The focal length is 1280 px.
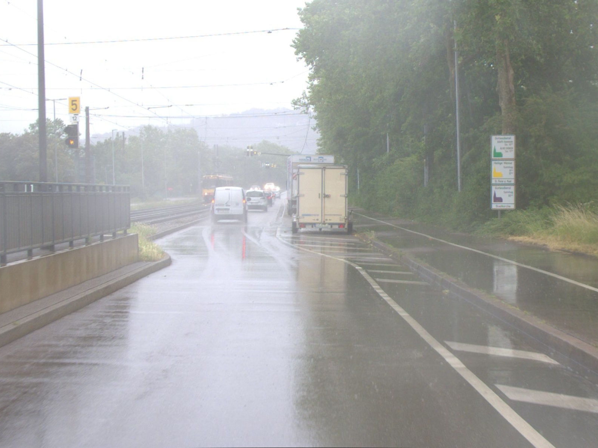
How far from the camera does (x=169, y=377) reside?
10423 mm

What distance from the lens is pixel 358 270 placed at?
48.0 metres

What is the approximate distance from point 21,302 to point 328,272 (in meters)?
33.7

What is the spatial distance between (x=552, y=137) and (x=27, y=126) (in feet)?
57.6

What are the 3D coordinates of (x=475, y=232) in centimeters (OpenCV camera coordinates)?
(541, 27, 3926)

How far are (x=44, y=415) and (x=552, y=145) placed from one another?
3207cm

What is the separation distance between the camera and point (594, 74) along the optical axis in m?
44.9

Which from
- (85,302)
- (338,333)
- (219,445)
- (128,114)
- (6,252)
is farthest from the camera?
(338,333)

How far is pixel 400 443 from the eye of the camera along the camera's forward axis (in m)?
7.99

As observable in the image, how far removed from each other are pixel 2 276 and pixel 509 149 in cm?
2718

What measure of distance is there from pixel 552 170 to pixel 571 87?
736cm

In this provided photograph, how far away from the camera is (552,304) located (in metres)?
39.0

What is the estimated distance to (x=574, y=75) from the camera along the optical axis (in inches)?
1832

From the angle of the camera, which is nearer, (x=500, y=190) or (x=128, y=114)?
(x=128, y=114)

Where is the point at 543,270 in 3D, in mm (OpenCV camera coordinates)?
(7436, 1415, 38991)

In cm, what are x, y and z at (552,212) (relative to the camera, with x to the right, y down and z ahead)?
(743, -35, 3757)

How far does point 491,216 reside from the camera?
40557 mm

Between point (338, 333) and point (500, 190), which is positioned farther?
point (338, 333)

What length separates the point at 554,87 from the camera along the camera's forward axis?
44932 millimetres

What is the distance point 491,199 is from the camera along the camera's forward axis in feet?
132

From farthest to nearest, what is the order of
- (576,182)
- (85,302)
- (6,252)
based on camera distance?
1. (576,182)
2. (85,302)
3. (6,252)

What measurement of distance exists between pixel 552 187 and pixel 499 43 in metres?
7.03

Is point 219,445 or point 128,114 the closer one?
point 219,445
